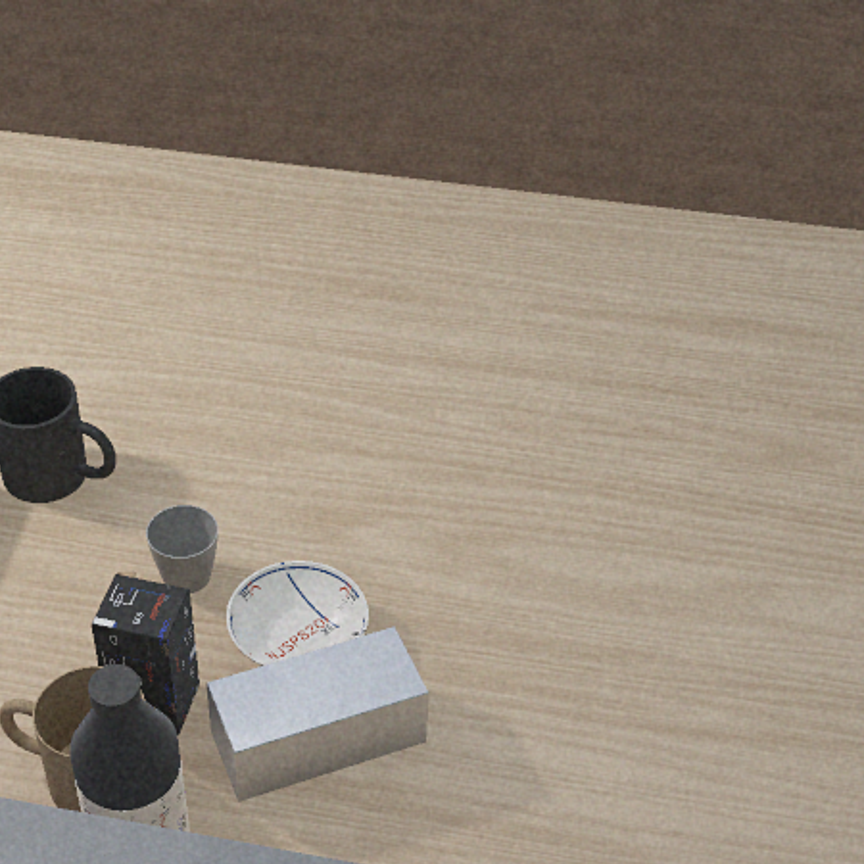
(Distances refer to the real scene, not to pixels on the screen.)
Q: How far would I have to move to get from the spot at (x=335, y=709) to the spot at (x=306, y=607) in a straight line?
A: 0.147 meters
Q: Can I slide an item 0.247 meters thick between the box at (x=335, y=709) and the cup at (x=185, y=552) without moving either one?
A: nope
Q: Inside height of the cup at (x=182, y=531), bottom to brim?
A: 0.049 meters
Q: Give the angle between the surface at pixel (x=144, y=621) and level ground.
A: 0 deg
